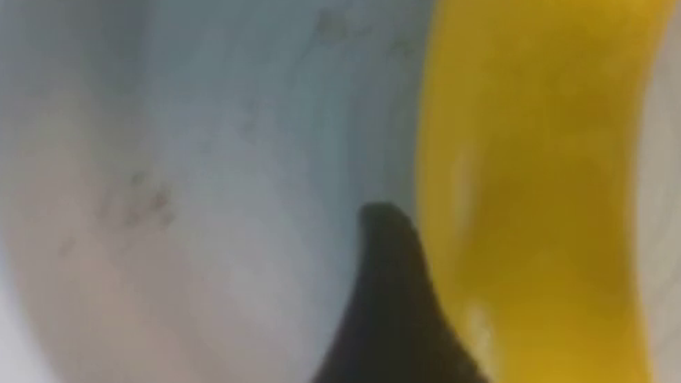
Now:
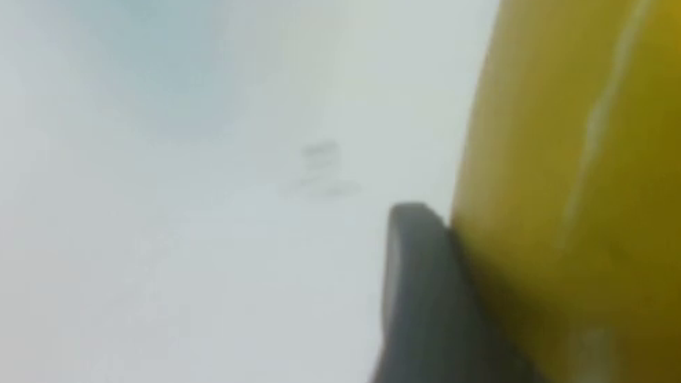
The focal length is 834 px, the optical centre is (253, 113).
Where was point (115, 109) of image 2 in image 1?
out of view
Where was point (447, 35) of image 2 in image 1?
out of view
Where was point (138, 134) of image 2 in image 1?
out of view
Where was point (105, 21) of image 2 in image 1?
out of view
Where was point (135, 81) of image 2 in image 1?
out of view
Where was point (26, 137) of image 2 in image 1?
out of view
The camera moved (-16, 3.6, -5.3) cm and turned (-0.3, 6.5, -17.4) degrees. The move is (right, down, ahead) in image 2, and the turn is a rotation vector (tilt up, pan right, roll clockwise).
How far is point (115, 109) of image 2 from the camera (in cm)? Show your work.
Same point in image 1: out of view, so can't triangulate
Depth by eye ≈ 23.7 cm
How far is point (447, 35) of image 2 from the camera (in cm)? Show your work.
Same point in image 1: out of view, so can't triangulate
Depth by eye ≈ 23.4 cm
